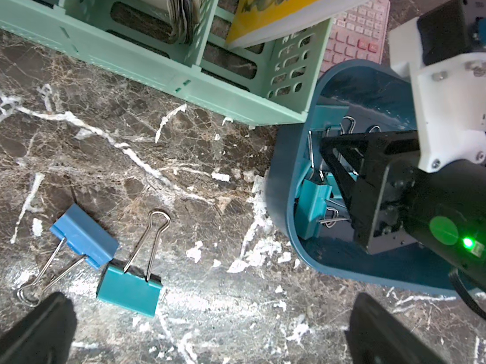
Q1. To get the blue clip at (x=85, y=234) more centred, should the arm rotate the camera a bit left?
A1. Yes.

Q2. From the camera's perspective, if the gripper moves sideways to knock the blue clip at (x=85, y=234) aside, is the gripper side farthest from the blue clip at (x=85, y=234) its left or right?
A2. Right.

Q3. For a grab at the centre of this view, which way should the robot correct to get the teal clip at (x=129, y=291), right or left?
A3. Left.

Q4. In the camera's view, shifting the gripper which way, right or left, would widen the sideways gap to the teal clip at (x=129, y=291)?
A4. Right.

